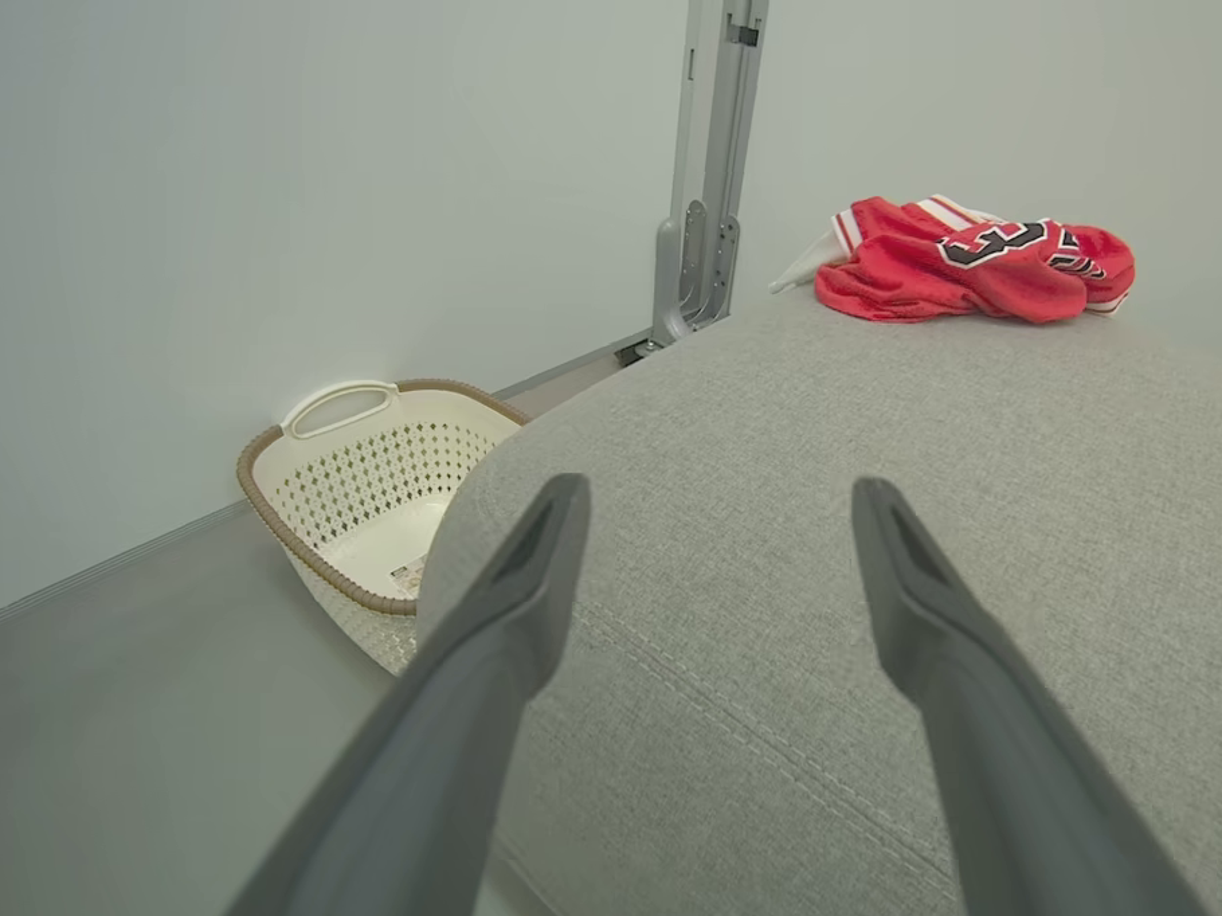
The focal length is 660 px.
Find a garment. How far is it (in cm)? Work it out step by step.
Location: (919, 259)
Endpoints: (802, 257), (1132, 260)
Span in pixels = √((1132 − 802)² + (260 − 257)²) = 330 px
True span ≈ 25.5 cm
Depth = focal length × true span ÷ span in pixels = 660 × 25.5 ÷ 330 = 51.0 cm
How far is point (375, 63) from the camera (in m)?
0.546
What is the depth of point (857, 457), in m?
0.322
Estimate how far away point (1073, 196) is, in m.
0.755
